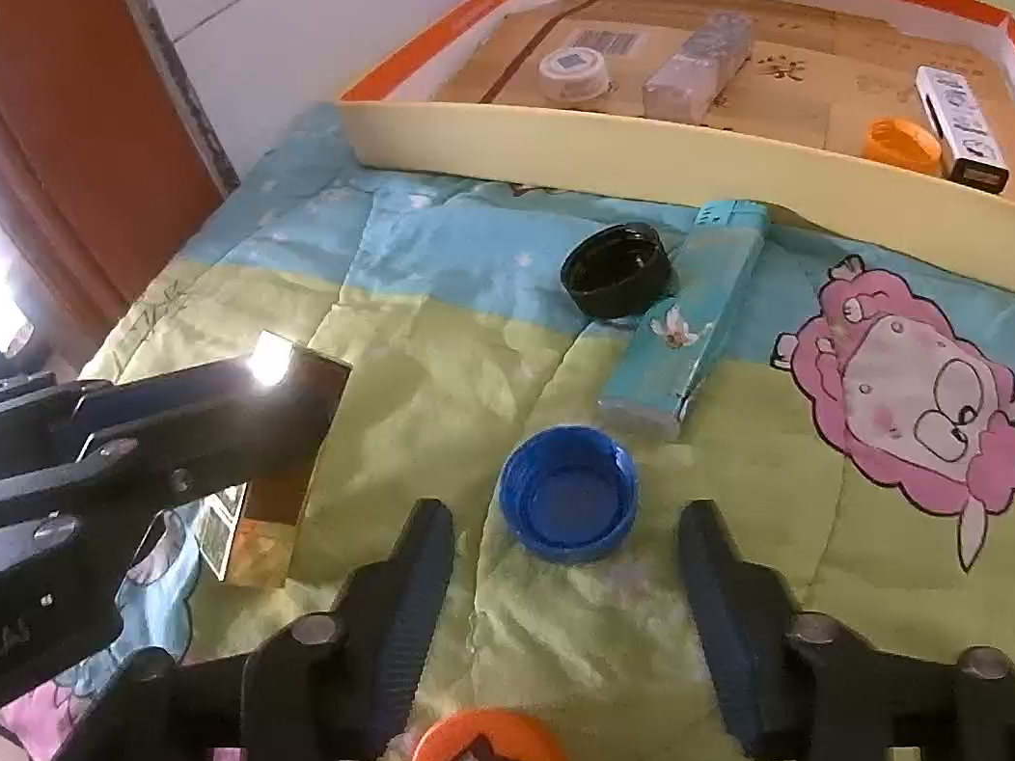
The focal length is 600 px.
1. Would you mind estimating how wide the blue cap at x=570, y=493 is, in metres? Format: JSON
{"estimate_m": 0.031}
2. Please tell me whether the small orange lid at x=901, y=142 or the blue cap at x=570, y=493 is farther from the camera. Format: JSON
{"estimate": "small orange lid"}
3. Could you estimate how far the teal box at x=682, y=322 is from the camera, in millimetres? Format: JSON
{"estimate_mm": 151}
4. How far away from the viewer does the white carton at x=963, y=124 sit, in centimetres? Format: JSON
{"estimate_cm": 19.0}
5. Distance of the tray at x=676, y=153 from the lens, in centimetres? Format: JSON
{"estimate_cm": 17.4}
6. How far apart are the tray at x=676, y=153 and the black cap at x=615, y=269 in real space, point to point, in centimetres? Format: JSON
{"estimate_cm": 4.3}
